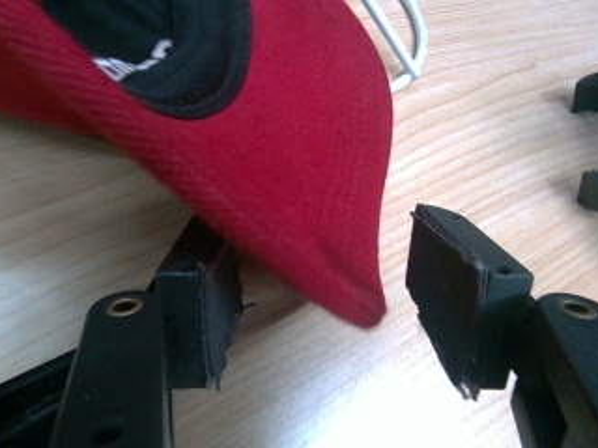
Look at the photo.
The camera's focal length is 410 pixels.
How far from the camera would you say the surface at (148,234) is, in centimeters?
About 13.6 cm.
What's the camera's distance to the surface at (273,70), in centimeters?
About 16.6 cm.
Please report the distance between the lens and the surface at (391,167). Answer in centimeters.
About 18.7 cm.
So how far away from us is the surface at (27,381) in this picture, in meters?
About 0.062 m.
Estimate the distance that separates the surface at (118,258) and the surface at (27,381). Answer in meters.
About 0.070 m.
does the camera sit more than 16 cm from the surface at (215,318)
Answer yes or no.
No.
